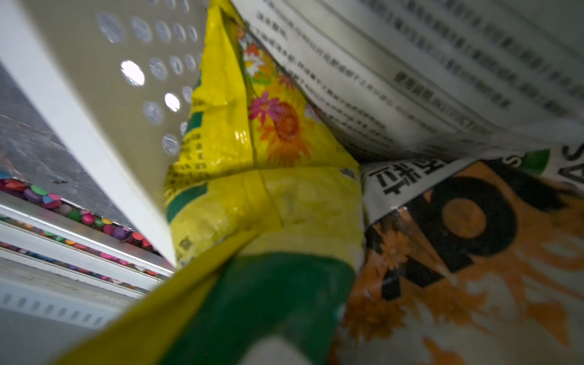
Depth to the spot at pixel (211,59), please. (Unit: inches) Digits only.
2.7

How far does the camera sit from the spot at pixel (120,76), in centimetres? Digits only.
6.4

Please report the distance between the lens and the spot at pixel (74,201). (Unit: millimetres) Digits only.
157

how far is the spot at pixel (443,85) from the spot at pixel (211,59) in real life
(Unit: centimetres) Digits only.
7.1

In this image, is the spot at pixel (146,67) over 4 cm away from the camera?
yes

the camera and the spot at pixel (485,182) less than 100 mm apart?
yes

